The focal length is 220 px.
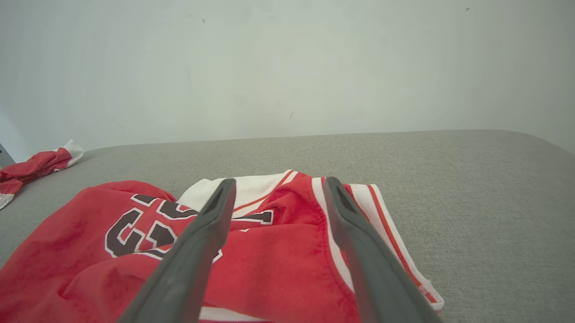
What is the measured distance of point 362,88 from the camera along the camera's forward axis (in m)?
0.541

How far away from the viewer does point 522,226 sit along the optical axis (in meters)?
0.197

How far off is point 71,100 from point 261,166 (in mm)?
817

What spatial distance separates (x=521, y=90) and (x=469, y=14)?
221 millimetres

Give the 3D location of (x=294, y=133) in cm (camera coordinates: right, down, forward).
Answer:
(1.8, -13.4, 63.1)

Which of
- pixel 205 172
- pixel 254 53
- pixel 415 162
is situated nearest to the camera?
pixel 415 162

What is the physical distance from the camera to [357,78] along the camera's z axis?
53.2cm

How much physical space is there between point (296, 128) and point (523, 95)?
0.549 m

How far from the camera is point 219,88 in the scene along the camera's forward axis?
601mm

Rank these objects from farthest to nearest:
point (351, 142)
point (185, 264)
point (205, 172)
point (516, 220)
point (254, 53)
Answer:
1. point (254, 53)
2. point (351, 142)
3. point (205, 172)
4. point (516, 220)
5. point (185, 264)

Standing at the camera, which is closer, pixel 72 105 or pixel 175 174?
pixel 175 174

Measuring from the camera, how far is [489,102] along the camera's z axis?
50.5 cm

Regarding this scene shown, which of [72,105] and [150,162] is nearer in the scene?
[150,162]

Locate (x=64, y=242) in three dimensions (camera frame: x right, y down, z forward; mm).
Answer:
(-232, 65, 215)

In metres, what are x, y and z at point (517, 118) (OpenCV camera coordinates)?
(0.560, -0.149, 0.510)

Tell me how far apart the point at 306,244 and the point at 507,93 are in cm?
64.3

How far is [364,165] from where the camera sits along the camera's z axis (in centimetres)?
31.2

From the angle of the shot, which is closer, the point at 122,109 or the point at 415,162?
the point at 415,162

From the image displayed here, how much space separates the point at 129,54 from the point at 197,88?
0.214 m

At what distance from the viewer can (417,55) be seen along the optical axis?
48.6 cm

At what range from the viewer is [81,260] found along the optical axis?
211mm

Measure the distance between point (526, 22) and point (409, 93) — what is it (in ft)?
0.847

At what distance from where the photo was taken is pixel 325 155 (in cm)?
35.0
